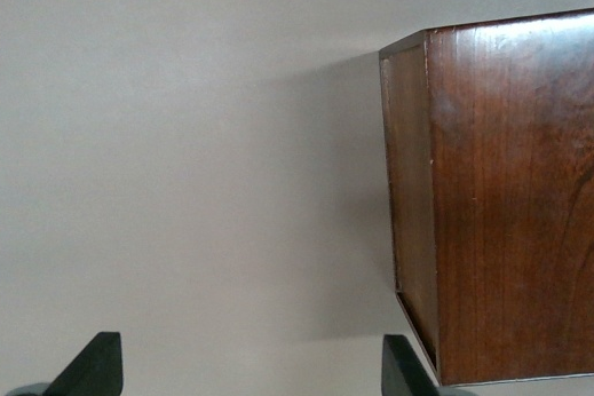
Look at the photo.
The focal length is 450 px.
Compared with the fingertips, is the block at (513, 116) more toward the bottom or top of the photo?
top
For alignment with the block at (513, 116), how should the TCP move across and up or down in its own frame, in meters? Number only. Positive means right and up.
(+0.212, +0.107)
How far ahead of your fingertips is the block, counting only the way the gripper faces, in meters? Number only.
0.228
